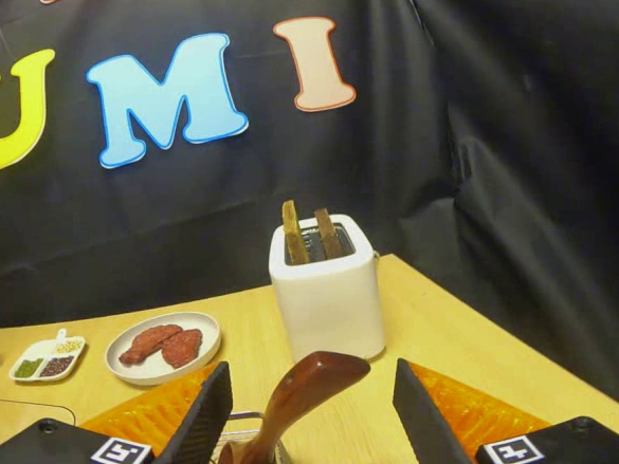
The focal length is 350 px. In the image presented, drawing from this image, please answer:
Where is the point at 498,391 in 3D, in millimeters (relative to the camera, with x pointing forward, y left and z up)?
(290, -206, -200)

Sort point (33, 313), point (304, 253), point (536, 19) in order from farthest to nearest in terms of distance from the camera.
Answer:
point (33, 313) > point (536, 19) > point (304, 253)

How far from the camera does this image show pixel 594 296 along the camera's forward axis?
1.696ft

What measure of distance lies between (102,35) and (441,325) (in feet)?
3.210

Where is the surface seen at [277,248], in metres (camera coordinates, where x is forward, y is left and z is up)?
(0.449, 0.042, -0.026)

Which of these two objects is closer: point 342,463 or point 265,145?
point 342,463

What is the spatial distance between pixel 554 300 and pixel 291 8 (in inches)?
40.14

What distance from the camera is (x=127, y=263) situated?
682mm

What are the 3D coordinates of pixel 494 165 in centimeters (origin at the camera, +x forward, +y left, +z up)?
(69.8, -43.6, 17.7)

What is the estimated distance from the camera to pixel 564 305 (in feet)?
1.847

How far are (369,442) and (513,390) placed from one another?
169mm

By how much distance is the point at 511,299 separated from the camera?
69.3cm

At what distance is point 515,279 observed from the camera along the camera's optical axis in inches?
26.21

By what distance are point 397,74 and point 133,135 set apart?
665 millimetres

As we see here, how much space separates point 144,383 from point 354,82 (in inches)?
33.44

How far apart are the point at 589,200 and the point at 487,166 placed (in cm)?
27.0

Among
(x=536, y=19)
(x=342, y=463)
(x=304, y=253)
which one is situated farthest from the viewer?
(x=536, y=19)

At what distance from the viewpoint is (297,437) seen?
291 millimetres

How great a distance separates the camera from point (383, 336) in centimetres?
40.9

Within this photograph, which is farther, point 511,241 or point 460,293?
point 460,293

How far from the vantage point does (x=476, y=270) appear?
0.783 metres

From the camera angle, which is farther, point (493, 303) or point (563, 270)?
point (493, 303)

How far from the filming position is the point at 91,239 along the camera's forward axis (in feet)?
2.121
